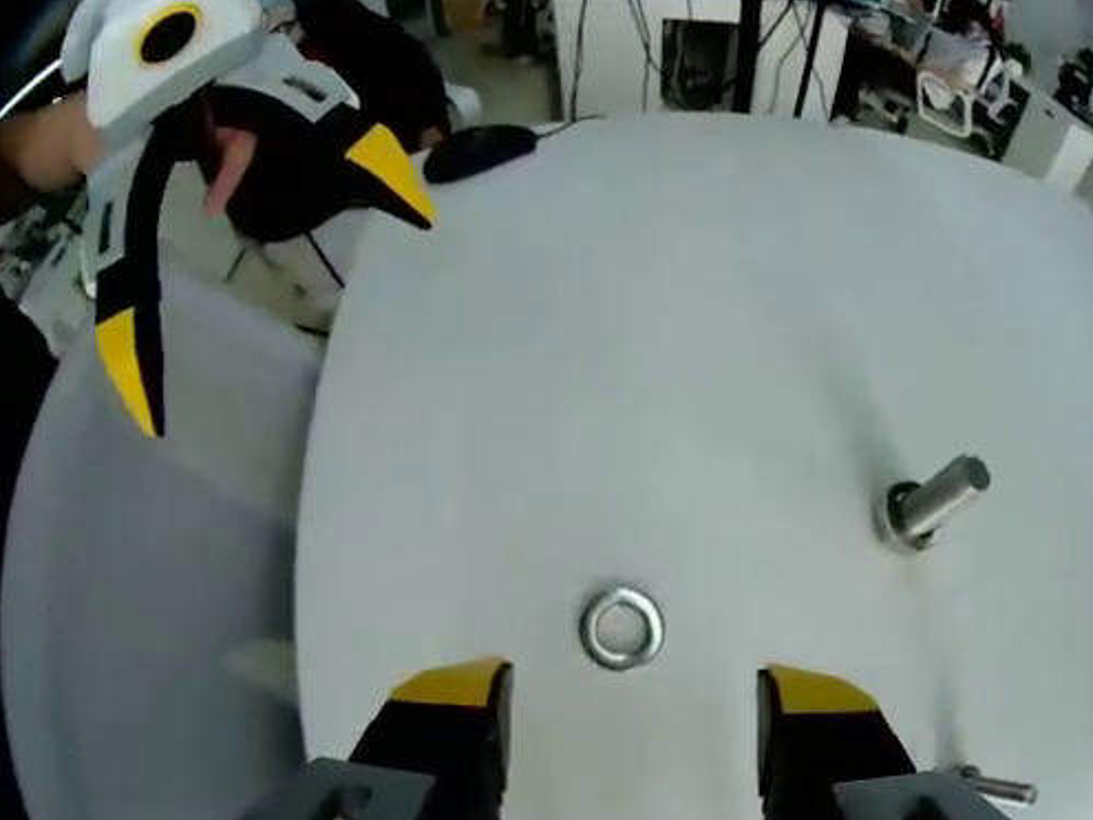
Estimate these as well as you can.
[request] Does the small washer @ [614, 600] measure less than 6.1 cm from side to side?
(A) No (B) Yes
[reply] B
